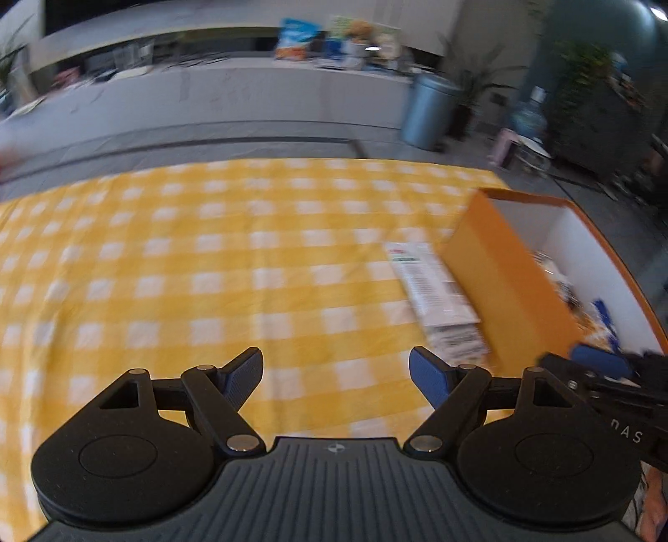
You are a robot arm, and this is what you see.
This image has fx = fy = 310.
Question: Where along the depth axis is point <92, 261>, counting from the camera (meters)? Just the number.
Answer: 0.280

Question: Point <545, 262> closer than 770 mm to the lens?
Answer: yes

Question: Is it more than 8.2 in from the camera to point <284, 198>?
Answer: yes

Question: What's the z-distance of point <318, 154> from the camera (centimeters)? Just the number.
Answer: 126.9

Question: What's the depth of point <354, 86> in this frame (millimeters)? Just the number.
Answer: 1369

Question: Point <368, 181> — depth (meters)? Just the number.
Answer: 0.456

